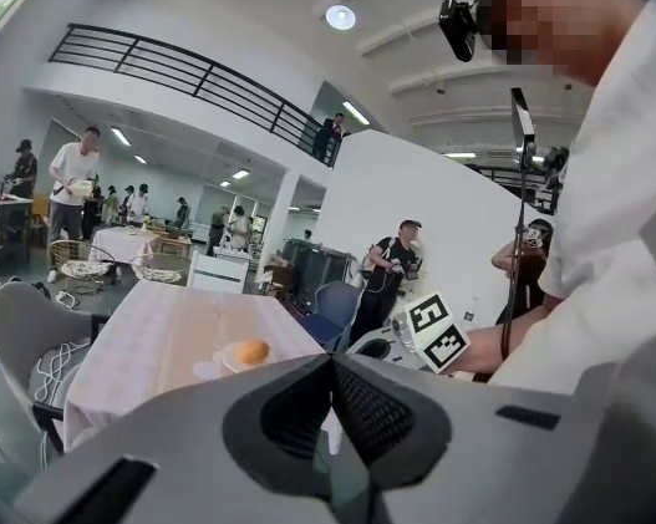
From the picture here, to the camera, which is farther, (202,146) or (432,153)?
(202,146)

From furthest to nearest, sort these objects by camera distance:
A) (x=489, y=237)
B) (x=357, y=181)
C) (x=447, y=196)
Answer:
1. (x=357, y=181)
2. (x=447, y=196)
3. (x=489, y=237)

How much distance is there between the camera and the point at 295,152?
135.28 inches

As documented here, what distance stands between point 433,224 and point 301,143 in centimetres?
334.0

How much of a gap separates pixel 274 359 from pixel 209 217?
275.38 inches

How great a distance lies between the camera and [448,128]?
15.637ft

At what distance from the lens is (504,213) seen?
1.736 metres

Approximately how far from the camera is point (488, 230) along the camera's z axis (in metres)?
1.866

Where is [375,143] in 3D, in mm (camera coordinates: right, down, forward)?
(933, -2364, 3326)

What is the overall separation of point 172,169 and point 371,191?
21.151 feet

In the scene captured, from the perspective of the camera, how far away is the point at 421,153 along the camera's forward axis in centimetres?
260.3

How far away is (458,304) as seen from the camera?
1.985 meters

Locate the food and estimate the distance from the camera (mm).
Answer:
(254,352), 452 mm

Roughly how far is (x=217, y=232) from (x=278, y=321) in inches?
173.63

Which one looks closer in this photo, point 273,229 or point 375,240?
point 375,240

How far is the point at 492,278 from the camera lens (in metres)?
1.774

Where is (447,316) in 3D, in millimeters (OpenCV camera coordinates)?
(150, 69, 207)

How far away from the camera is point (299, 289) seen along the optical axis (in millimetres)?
2962
